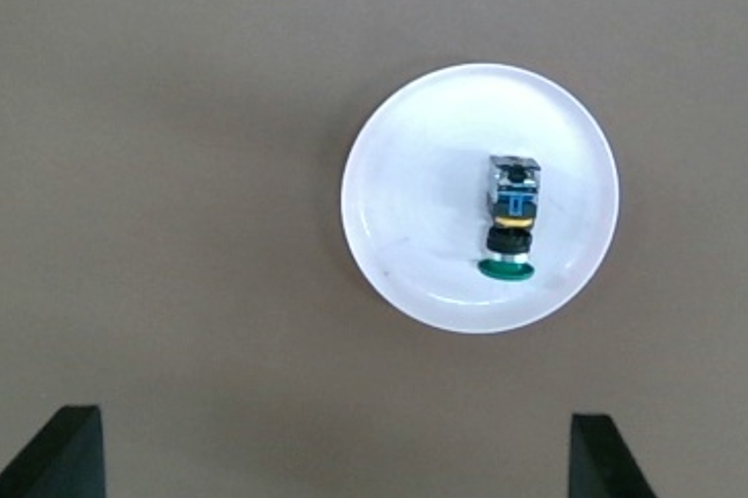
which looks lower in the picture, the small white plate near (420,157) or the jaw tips the jaw tips
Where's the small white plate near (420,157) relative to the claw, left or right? right
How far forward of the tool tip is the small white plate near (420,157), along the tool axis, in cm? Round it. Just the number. 38
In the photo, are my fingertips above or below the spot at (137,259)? below
